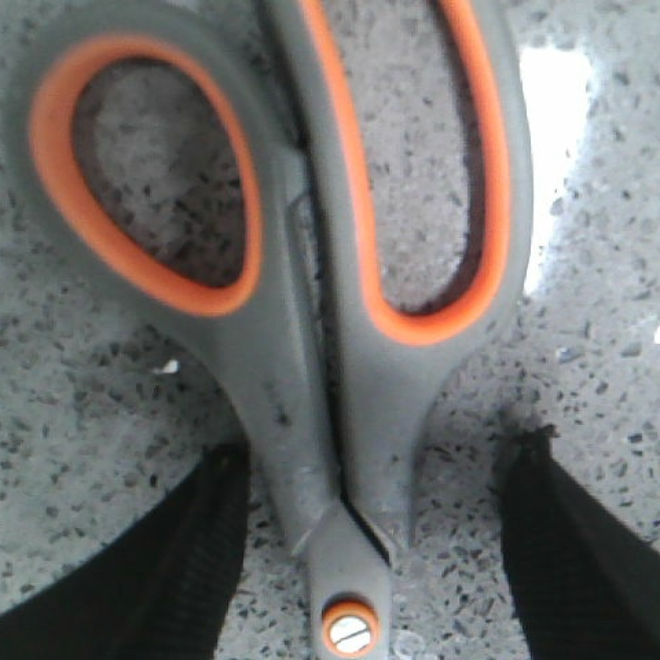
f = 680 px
Query: Guess how far the scissors is from the lens. [m] Roughly is fine.
Result: Approx. 0.12 m.
